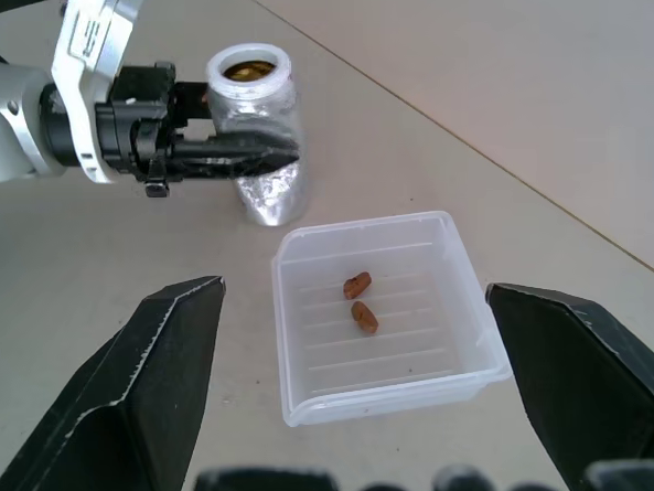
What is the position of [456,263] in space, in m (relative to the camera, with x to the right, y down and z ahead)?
(0.091, 0.013, 0.310)

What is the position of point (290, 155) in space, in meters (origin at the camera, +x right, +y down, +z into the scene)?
(-0.022, -0.055, 0.267)

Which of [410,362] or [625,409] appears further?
[410,362]

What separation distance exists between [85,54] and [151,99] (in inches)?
1.43

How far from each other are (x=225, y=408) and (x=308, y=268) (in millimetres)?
116

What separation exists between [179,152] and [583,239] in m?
0.294

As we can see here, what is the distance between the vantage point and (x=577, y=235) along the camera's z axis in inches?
13.05

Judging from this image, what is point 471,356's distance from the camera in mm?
273

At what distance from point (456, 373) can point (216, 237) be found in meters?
0.205

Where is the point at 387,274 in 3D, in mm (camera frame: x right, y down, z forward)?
(44, 21, 317)

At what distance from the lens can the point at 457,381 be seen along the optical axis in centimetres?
24.2

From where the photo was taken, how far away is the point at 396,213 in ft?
1.158

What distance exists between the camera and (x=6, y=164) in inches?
9.20

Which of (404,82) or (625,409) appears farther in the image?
(404,82)

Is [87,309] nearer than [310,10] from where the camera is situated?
Yes

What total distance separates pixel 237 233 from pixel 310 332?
0.108 meters

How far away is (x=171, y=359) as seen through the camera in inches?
2.76

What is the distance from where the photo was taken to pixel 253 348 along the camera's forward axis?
28.9 centimetres

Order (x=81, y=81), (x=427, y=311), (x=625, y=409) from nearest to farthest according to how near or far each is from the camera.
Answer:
(x=625, y=409) → (x=81, y=81) → (x=427, y=311)

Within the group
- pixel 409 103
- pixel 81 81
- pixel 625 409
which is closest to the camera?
pixel 625 409

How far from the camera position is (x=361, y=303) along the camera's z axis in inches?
11.78

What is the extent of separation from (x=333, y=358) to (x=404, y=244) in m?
0.100

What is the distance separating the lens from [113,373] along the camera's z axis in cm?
6.1
